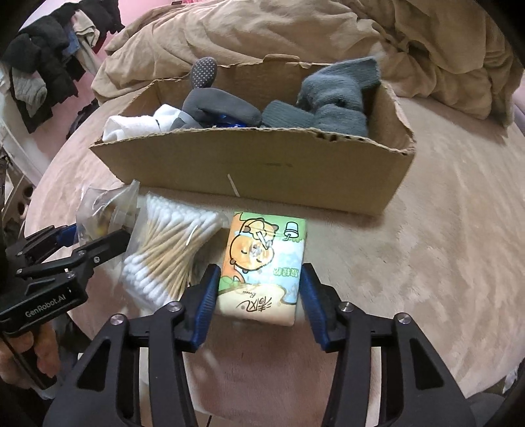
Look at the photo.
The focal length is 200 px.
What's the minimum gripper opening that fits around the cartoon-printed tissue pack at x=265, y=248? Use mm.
43 mm
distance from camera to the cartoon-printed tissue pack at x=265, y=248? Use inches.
4.4 in
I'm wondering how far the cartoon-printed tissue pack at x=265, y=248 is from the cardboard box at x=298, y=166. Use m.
0.049 m
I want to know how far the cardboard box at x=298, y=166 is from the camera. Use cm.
11.0 cm
